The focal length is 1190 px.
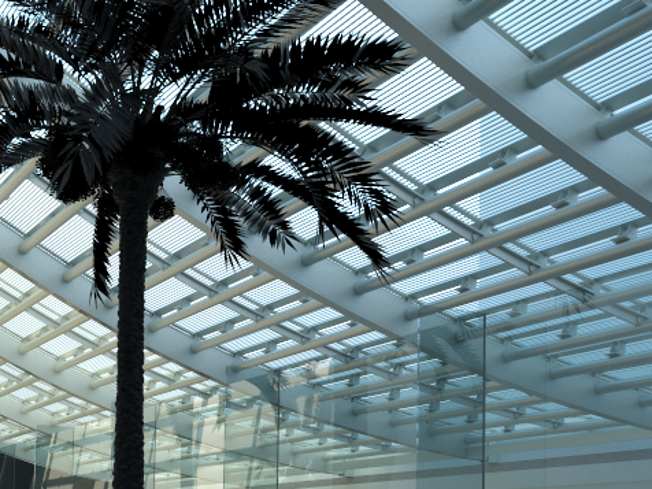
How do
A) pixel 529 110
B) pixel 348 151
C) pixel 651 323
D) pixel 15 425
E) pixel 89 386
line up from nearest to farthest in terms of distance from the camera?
1. pixel 651 323
2. pixel 348 151
3. pixel 529 110
4. pixel 89 386
5. pixel 15 425

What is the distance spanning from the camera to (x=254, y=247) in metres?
17.5

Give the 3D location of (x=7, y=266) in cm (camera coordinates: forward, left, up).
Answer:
(2199, 588, -37)

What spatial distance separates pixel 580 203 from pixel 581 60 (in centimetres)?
265

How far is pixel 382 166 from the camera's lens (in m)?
14.7

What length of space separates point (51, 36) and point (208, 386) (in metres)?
16.1

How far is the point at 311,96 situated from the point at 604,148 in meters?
3.11

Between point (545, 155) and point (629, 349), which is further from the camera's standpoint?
point (545, 155)

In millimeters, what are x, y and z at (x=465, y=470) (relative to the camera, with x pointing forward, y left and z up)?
(7612, -893, -1433)

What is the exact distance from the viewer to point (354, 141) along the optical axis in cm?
1515

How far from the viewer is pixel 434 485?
24.5 ft

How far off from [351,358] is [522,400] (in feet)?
6.91

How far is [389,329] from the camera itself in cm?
1834

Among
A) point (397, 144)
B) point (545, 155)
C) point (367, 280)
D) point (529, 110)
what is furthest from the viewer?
point (367, 280)

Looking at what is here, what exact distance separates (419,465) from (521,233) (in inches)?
310

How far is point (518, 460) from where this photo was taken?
24.3 ft

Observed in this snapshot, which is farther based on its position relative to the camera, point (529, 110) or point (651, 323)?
point (529, 110)

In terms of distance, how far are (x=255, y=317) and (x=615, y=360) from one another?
1427cm

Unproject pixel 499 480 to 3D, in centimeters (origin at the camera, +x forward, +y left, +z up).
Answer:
(753, -110, -148)

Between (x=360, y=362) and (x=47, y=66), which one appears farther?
(x=47, y=66)

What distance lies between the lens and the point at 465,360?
25.6 ft

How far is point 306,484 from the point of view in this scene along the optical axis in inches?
380

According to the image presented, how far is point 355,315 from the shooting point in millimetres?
18151
